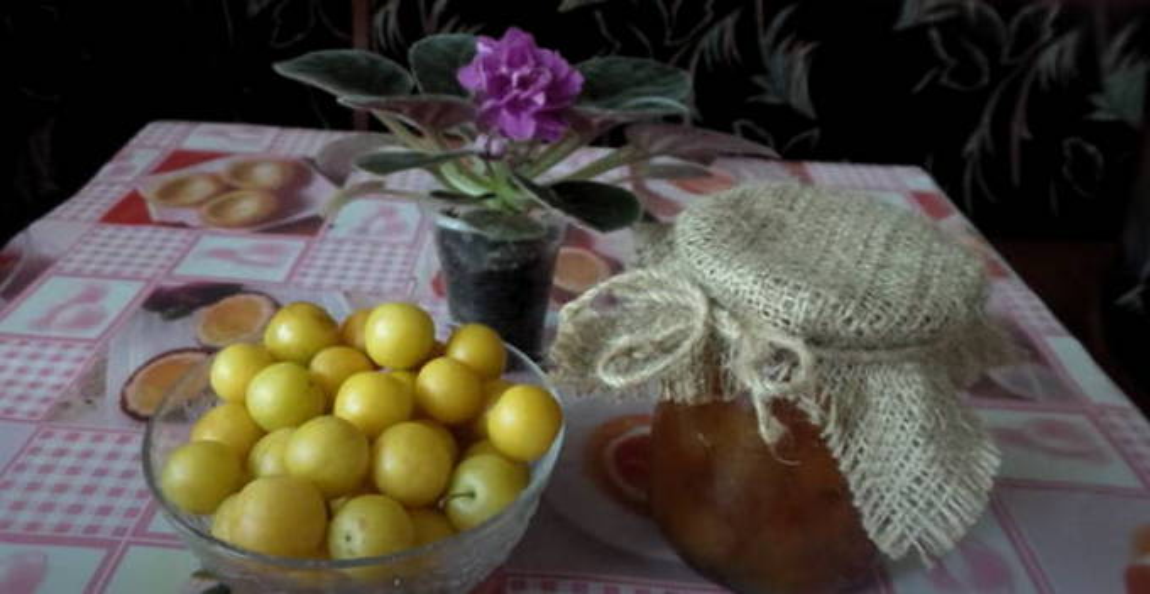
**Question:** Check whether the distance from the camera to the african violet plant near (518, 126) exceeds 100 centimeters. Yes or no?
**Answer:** No

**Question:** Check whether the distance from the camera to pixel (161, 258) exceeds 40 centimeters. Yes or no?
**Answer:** Yes

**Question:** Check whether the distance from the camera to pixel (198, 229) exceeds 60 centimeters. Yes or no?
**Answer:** Yes

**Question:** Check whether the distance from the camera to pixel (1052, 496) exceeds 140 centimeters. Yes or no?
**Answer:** No

